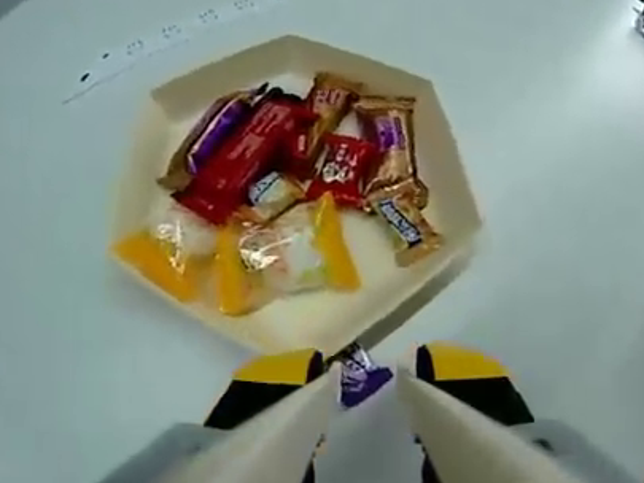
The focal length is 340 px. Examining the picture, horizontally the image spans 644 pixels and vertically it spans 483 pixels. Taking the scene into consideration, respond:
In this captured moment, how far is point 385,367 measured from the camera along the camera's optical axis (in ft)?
0.51

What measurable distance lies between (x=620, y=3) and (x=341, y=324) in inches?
48.27

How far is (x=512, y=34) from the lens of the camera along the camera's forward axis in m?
0.30

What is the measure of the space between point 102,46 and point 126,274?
0.27 m

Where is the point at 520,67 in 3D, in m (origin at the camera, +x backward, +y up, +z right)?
(-0.267, 0.177, 0.202)

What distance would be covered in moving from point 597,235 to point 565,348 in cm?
9.7

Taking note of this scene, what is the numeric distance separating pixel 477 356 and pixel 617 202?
243 mm

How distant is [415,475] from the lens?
0.451ft

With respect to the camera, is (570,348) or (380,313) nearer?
(380,313)

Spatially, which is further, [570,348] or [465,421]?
[570,348]

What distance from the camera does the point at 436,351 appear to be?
100 millimetres

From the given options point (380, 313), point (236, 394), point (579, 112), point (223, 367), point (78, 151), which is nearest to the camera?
point (236, 394)

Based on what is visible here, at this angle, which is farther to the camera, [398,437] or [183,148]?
[183,148]

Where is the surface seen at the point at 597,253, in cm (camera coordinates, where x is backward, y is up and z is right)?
(-18.6, -1.6, 20.0)

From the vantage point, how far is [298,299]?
16.7 centimetres

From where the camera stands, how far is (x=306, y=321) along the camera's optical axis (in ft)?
0.54

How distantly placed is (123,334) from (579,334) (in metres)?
0.28

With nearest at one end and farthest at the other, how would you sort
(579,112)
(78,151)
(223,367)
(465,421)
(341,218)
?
(465,421)
(223,367)
(341,218)
(78,151)
(579,112)

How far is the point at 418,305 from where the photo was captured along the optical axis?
17.4cm

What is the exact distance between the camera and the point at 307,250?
15.8cm

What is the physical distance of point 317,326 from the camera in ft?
0.53

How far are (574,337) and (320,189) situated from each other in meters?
0.19

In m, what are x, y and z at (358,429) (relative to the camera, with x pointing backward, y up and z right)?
(-0.149, -0.095, 0.015)
